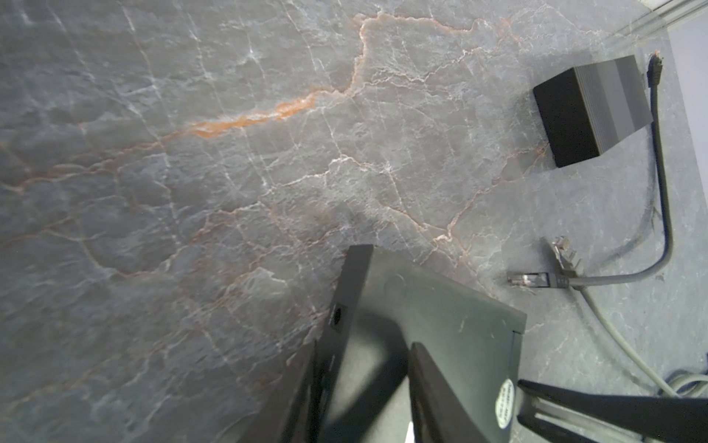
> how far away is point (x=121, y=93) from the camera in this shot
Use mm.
Approximately 88 millimeters
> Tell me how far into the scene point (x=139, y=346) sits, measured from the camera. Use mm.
Approximately 83 millimeters
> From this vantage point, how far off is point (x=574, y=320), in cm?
Approximately 19.7 centimeters
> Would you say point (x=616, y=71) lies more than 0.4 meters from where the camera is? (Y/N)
N
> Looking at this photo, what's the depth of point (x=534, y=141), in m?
Approximately 0.201 meters
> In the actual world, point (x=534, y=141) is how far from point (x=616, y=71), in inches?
Approximately 4.4 inches
